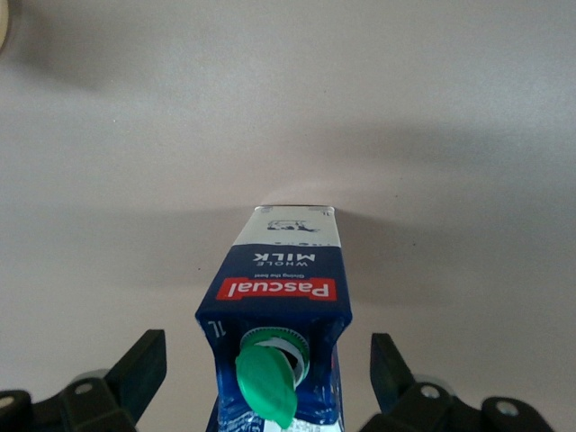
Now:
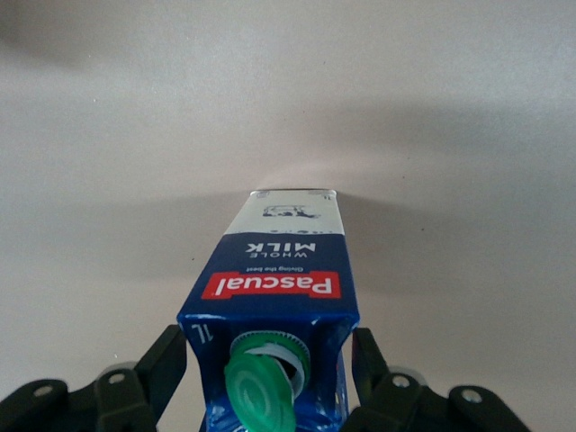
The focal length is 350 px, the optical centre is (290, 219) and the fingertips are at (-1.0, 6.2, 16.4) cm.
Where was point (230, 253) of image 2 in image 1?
[240, 261]
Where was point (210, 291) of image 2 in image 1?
[223, 293]
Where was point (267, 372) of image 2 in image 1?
[274, 362]
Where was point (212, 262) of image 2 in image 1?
[224, 269]
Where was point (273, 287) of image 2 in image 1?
[278, 291]
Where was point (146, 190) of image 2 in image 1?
[158, 203]
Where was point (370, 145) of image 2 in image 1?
[366, 166]
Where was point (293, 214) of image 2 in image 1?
[295, 228]
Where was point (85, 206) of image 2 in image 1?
[100, 217]
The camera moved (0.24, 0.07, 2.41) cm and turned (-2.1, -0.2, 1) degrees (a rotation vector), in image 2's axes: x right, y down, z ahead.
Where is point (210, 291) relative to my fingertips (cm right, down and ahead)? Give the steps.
Match in image 1: (223, 293)
Lens distortion: small
With the camera's turn undone = (223, 293) rotated by (2.1, 0.2, -1) degrees = (226, 281)
Shift in x = 226 − 210 = 16 px
Pixels from centre = 226 − 290 = -64 px
Depth = (focal length × move right − pixels from centre × move ahead) / shift = (350 × 0.24 − (-64) × 2.41) / 16 = (84 − (-154.24)) / 16 = 238.24 / 16 = 14.9 cm
Right of the camera = (x − centre x) × depth / focal length = (210 − 290) × 14.9 / 350 = -3.4 cm
Down from the camera = (y − centre y) × depth / focal length = (291 − 219) × 14.9 / 350 = 3.1 cm
From the fingertips = (right, down, depth) − fingertips = (-3.4, 3.1, 14.9) − (-1.0, 6.2, 16.4) = (-2.4, -3.1, -1.5) cm
Between the fingers? no
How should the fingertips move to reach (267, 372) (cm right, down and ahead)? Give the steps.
Match in image 1: (274, 362)
Lens distortion: small
With the camera's turn undone = (274, 362) rotated by (2.1, 0.2, -1) degrees = (278, 347)
Shift in y = 347 − 372 = -25 px
Pixels from centre = 347 − 219 = 128 px
Depth = (focal length × move down − pixels from centre × move ahead) / shift = (350 × 0.07 − 128 × 2.41) / (-25) = (24.5 − 308.48) / (-25) = -283.98 / (-25) = 11.4 cm
Right of the camera = (x − centre x) × depth / focal length = (267 − 290) × 11.4 / 350 = -0.7 cm
Down from the camera = (y − centre y) × depth / focal length = (372 − 219) × 11.4 / 350 = 5.0 cm
From the fingertips = (right, down, depth) − fingertips = (-0.7, 5.0, 11.4) − (-1.0, 6.2, 16.4) = (0.3, -1.2, -5.0) cm
Between the fingers? maybe
